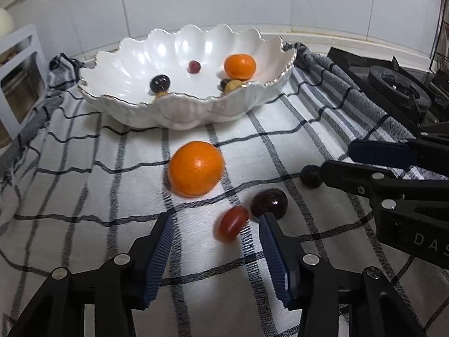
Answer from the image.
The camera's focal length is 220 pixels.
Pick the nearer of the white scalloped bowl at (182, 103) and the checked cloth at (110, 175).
The white scalloped bowl

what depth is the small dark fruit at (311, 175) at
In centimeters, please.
Around 18 centimeters

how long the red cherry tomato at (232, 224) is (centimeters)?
Around 3 centimeters

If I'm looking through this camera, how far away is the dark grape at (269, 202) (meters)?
Around 0.15 meters

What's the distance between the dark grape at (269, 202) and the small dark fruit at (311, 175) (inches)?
Around 2 inches

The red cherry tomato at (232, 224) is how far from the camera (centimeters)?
Around 15 centimeters

